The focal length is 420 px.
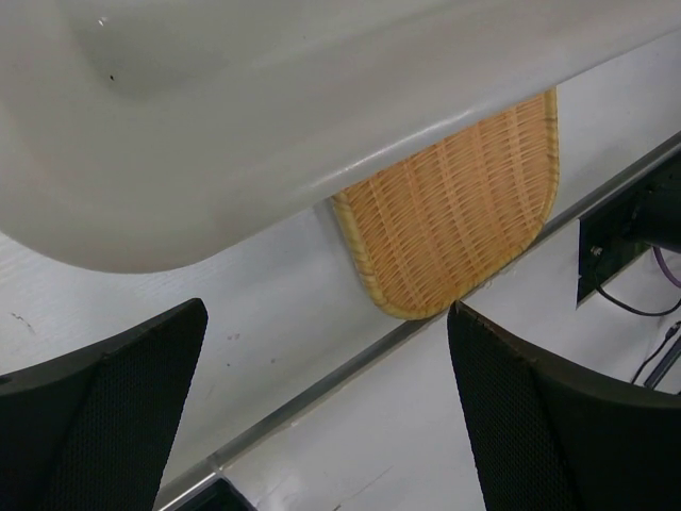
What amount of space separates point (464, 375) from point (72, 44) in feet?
0.708

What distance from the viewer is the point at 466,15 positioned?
0.883 feet

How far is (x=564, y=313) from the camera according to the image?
0.487m

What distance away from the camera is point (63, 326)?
0.759 ft

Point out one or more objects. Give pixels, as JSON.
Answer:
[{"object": "plastic bin", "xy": [267, 118]}]

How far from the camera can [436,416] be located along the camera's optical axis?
44.1cm

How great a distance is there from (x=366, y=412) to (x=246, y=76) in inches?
11.60

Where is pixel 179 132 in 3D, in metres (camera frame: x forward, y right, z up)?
(0.223, -0.086, 0.068)

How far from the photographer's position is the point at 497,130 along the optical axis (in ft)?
1.062

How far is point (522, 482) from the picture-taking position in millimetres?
84

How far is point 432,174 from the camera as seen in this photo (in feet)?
1.025

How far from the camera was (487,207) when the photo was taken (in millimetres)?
350

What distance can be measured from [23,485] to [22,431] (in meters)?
0.011

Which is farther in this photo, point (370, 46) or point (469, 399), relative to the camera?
point (370, 46)

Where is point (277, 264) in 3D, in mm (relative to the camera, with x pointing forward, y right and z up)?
(283, -43, -3)

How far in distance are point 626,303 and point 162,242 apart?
0.620 m

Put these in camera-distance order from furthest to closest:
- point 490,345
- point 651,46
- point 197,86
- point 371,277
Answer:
point 651,46 → point 371,277 → point 197,86 → point 490,345

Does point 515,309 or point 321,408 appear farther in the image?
point 515,309
